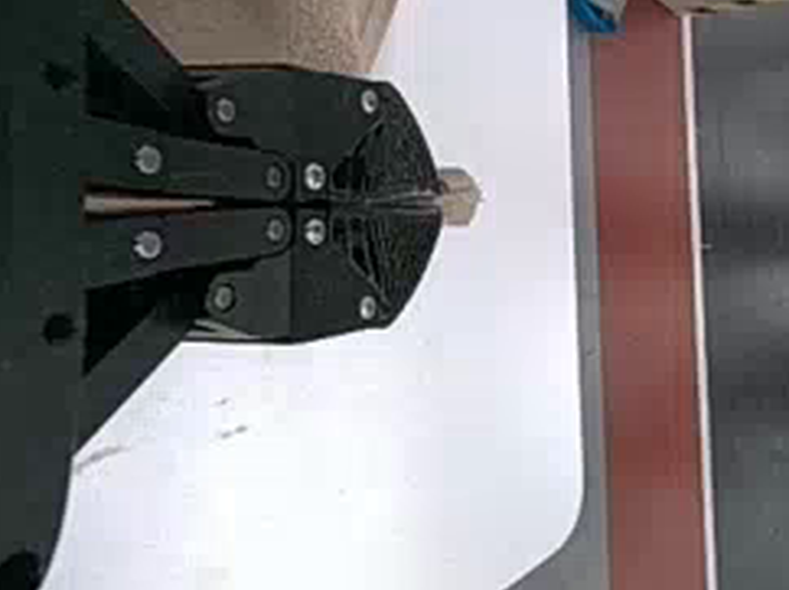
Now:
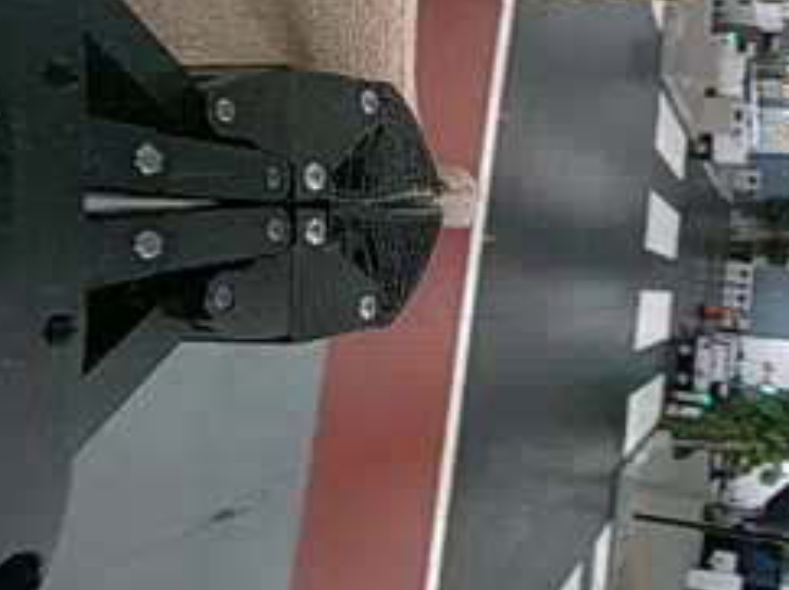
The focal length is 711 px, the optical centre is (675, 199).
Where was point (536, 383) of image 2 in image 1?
[764, 374]
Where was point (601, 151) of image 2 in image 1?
[784, 142]
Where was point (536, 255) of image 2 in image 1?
[744, 253]
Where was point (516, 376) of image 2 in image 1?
[747, 370]
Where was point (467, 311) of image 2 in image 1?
[699, 317]
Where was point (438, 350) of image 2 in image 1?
[682, 356]
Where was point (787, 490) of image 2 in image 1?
out of view
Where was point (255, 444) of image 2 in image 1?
hidden
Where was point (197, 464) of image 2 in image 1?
hidden
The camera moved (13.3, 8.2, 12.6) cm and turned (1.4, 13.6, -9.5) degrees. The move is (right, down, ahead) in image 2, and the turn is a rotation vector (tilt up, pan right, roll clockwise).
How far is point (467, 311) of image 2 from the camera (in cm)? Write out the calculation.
Same point in image 1: (699, 317)
Lens distortion: small
Corrected for the turn = (699, 317) rotated by (-1.4, -13.6, 9.5) degrees = (507, 326)
Parallax in x = 507 - 467 = 40 px
Pixels from centre = 507 - 675 = -168 px
Depth = (focal length * move right - pixels from centre * move ahead) / parallax = (711 * 13.3 - (-168) * 12.6) / 40 = (9456.3 - (-2116.8)) / 40 = 11573.1 / 40 = 289.3 cm
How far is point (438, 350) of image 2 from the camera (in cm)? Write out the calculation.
Same point in image 1: (682, 356)
Lens distortion: small
Corrected for the turn = (682, 356) rotated by (-1.4, -13.6, 9.5) degrees = (482, 364)
Parallax in x = 482 - 438 = 44 px
Pixels from centre = 482 - 675 = -193 px
Depth = (focal length * move right - pixels from centre * move ahead) / parallax = (711 * 13.3 - (-193) * 12.6) / 44 = (9456.3 - (-2431.8)) / 44 = 11888.1 / 44 = 270.2 cm
